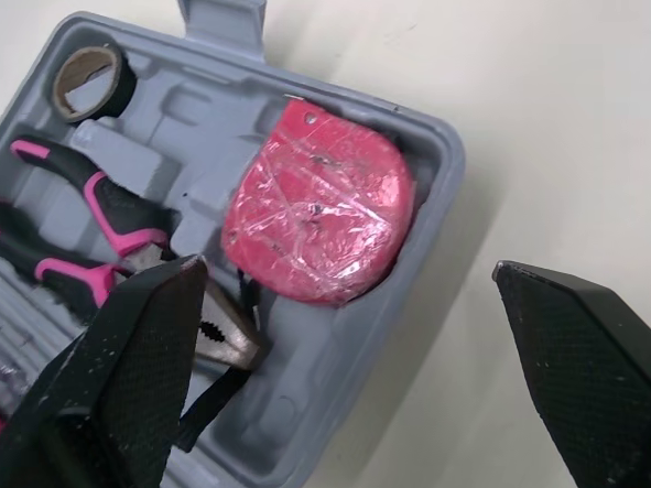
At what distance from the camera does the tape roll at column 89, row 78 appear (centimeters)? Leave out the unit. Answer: 19.6
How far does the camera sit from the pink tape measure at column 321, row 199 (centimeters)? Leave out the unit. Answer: 12.7
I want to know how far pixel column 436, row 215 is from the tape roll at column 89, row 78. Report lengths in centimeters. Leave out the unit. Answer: 17.5
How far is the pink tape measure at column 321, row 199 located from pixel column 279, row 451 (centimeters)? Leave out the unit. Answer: 7.5
